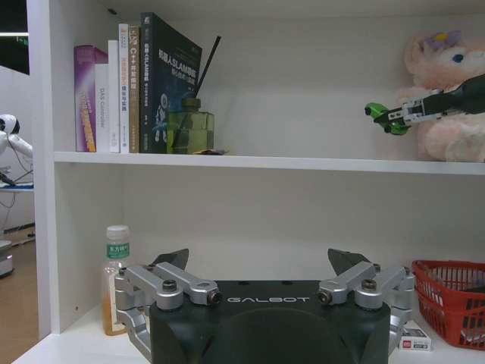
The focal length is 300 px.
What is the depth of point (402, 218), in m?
0.702
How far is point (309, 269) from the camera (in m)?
0.738
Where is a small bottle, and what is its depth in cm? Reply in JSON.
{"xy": [117, 233], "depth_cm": 55.9}
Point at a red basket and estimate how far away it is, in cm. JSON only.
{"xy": [453, 311], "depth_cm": 54.4}
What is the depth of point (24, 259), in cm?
299.2
